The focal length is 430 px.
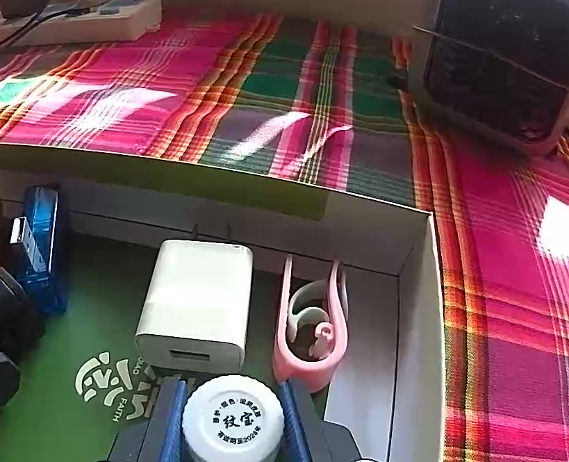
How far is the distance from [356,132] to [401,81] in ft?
0.34

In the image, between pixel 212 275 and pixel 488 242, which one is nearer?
pixel 212 275

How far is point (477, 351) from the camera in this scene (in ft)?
0.49

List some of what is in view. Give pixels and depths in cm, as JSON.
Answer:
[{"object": "white charger", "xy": [197, 304], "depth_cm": 12.3}, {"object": "white round jar", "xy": [233, 426], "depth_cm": 10.0}]

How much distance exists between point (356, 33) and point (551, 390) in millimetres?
373

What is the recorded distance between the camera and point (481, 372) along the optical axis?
0.469 ft

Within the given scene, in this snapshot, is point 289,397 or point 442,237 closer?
point 289,397

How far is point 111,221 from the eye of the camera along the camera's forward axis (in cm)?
16.6

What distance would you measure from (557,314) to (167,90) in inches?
10.32

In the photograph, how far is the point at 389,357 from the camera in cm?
14.1

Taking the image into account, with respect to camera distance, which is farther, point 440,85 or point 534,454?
point 440,85

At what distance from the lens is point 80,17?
0.33 meters

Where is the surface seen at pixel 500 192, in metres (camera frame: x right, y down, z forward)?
(0.128, -0.026, 0.231)

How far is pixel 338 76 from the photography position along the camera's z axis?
0.31 metres

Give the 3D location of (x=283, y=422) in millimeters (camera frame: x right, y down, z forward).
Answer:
(1, 49, 103)

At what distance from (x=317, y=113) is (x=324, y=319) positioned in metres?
0.17

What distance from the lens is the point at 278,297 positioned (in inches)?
6.03

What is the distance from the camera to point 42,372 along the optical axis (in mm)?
120
